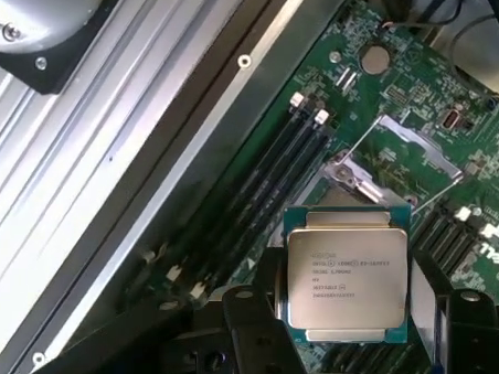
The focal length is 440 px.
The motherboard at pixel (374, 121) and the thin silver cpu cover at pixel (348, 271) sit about 179 mm from each other.
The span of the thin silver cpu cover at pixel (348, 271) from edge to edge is 37 mm.
